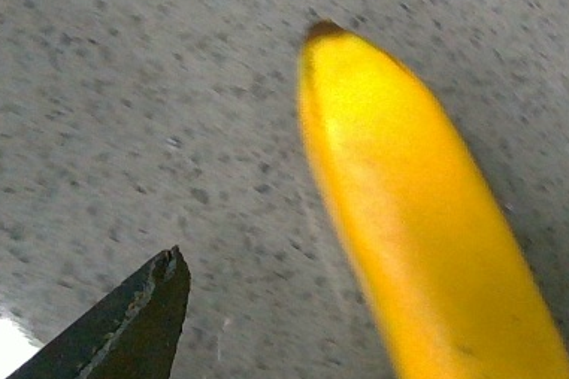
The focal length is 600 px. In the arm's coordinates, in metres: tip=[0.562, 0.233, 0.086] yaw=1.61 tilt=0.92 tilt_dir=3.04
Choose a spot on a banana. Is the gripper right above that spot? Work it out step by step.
Banana: pixel (406, 211)
Going straight down, the gripper lands at: (391, 270)
Error right in the image ≈ 0.003 m
Error up in the image ≈ 0.011 m
Image right, in the arm's axes = (cos(yaw), sin(yaw)) = (cos(1.61), sin(1.61)) = (-0.039, 0.999)
Image up, in the arm's axes = (-sin(yaw), cos(yaw)) = (-0.999, -0.039)
Move = error right × image right + error up × image up = 0.003 × (-0.039, 0.999) + 0.011 × (-0.999, -0.039) = (-0.011, 0.003) m
Target = tip + move = (0.562, 0.233) + (-0.011, 0.003) = (0.551, 0.236) m
Length of the move = √((-0.011)² + 0.003²) = 0.011 m
Lined up (within 0.02 m)? 0.011 < 0.02, so yes
